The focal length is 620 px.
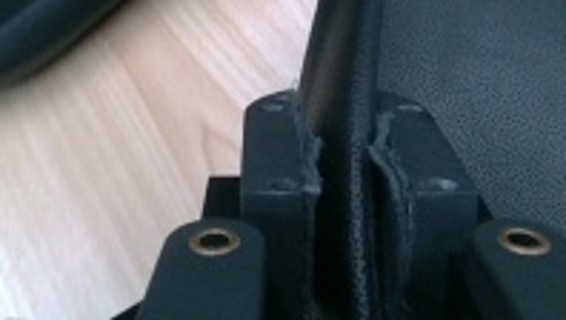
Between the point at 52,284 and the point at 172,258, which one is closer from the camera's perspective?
the point at 172,258

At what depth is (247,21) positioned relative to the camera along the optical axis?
0.20 m

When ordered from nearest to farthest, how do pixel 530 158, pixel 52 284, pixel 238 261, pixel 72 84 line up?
pixel 238 261 < pixel 530 158 < pixel 52 284 < pixel 72 84

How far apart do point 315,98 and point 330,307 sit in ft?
0.12

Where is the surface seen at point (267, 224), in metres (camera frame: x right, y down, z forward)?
(-0.002, 0.008, 0.078)

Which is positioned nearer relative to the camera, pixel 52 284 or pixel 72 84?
pixel 52 284

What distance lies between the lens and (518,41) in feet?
0.46

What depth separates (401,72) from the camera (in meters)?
0.14

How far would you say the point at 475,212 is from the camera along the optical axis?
0.251 feet

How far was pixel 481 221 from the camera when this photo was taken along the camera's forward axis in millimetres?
78

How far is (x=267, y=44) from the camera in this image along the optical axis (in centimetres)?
19.4

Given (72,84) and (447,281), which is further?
(72,84)

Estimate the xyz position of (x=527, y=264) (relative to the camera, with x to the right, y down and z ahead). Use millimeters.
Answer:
(26, 11, 68)

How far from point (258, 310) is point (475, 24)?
0.343 feet

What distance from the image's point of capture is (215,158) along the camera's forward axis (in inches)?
7.31

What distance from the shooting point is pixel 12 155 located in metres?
0.20

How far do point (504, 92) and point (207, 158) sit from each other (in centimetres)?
8.8

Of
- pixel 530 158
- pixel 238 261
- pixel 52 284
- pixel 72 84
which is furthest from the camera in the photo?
pixel 72 84

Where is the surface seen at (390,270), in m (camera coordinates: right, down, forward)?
(0.014, 0.014, 0.081)

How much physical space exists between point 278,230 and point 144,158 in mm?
122

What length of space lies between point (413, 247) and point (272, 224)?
0.02 metres

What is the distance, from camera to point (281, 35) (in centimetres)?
19.3

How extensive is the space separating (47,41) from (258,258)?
15.3 cm
